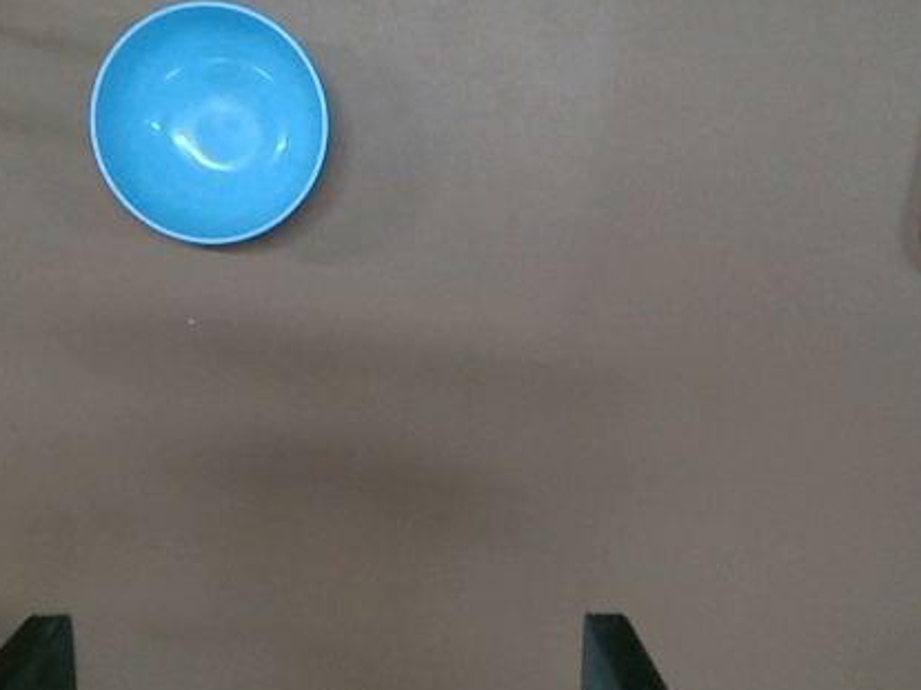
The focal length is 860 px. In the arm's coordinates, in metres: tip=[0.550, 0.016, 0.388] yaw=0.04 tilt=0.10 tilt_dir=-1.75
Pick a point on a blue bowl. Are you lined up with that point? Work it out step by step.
Blue bowl: at (209, 125)
Where the gripper would land: (384, 288)
Error right in the image ≈ -0.104 m
Error up in the image ≈ 0.105 m
Image right, in the arm's axes = (cos(yaw), sin(yaw)) = (cos(0.04), sin(0.04)) = (0.999, 0.040)
Image up, in the arm's axes = (-sin(yaw), cos(yaw)) = (-0.040, 0.999)
Move = error right · image right + error up · image up = -0.104 · (0.999, 0.040) + 0.105 · (-0.040, 0.999) = (-0.108, 0.101) m
Target = tip + move = (0.550, 0.016) + (-0.108, 0.101) = (0.442, 0.117) m
Distance to move = √((-0.108)² + 0.101²) = 0.148 m
Lined up (within 0.02 m)? 0.148 ≥ 0.02, so no
